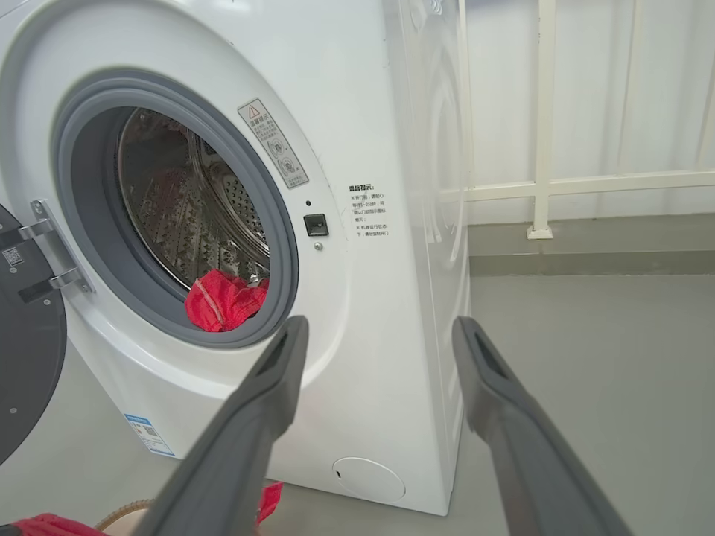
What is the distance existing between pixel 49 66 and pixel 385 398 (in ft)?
1.58

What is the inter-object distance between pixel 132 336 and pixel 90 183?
0.732ft

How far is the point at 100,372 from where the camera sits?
1.938ft

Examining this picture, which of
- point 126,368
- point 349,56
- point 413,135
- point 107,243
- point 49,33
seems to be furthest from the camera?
point 126,368

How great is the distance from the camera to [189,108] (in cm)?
32.3

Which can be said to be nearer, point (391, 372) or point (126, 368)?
point (391, 372)

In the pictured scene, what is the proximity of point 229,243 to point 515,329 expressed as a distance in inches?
25.33

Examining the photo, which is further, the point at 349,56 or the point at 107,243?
the point at 107,243

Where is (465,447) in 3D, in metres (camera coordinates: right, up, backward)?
(0.170, -0.287, -0.578)

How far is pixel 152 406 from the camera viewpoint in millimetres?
589

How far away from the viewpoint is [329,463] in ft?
1.61

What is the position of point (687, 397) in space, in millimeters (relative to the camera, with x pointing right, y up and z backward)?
(542, -214, -572)

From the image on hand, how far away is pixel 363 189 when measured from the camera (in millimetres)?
292

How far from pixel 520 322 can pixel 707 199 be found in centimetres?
65.5

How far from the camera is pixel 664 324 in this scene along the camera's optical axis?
73.1 centimetres

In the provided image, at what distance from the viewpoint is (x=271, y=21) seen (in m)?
0.25

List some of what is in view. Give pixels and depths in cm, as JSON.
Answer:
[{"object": "white railing", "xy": [547, 119], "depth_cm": 88.6}]

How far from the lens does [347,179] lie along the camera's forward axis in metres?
0.29
